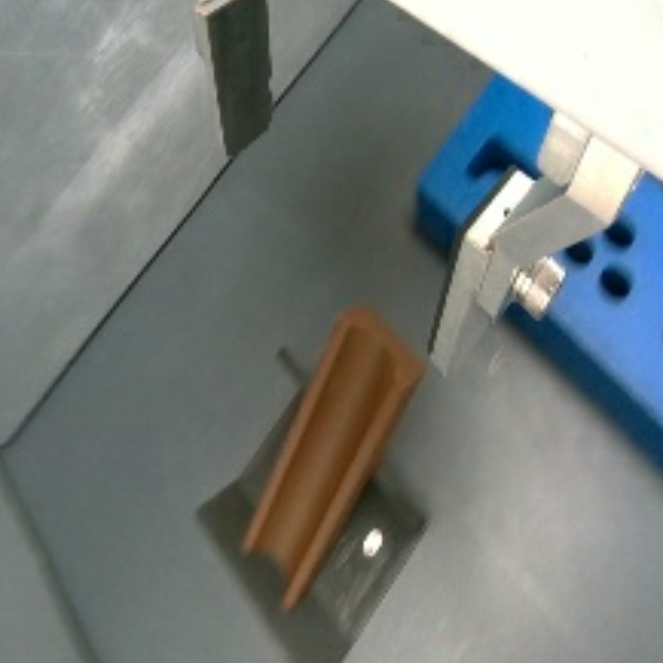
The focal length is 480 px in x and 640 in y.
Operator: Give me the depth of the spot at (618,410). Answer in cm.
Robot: 31.5
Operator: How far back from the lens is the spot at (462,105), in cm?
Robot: 41.1
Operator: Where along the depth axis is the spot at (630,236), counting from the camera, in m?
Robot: 0.317
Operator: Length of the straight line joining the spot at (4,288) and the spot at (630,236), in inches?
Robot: 18.8
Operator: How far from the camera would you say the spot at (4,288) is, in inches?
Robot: 15.2
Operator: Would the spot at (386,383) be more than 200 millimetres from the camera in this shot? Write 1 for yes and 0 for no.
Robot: 1
